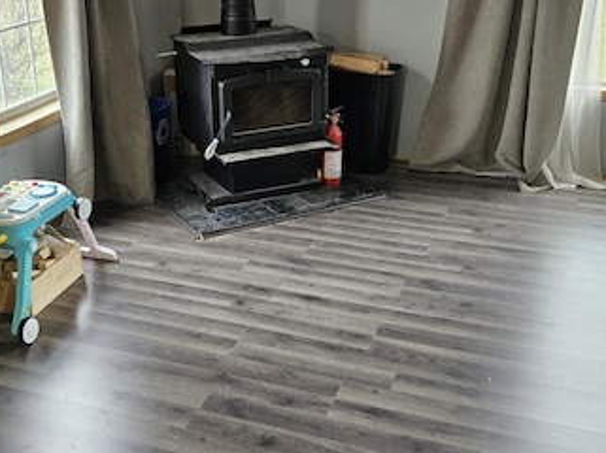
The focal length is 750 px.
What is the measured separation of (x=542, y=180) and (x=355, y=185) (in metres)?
1.02

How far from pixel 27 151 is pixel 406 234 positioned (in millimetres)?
1819

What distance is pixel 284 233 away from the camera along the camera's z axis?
11.7 ft

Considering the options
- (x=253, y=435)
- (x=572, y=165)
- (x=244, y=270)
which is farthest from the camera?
(x=572, y=165)

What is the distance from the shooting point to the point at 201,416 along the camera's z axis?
2.27 m

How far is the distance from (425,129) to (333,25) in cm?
83

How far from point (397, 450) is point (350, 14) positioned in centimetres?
293

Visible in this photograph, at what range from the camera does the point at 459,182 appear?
427 centimetres

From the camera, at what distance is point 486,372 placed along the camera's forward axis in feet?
8.27

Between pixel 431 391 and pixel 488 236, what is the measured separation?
1311 mm

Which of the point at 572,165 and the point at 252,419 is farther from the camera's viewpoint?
the point at 572,165

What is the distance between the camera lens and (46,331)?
2710mm

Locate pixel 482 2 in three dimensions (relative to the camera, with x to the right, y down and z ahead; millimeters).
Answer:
(949, -1192, 4027)

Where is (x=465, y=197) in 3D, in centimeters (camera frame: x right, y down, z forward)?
(86, -16, 405)

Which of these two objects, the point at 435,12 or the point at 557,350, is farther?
the point at 435,12

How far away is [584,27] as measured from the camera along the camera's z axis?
3923 millimetres

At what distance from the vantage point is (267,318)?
9.26 feet

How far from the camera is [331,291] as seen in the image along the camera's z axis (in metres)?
3.03

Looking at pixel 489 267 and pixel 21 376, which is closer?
pixel 21 376

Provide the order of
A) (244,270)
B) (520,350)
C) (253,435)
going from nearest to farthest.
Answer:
(253,435) < (520,350) < (244,270)

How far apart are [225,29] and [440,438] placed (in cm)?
253

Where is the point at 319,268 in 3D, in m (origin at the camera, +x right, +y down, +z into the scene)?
(0.07, 0.18, 3.22)

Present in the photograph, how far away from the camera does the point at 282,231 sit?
3.58m
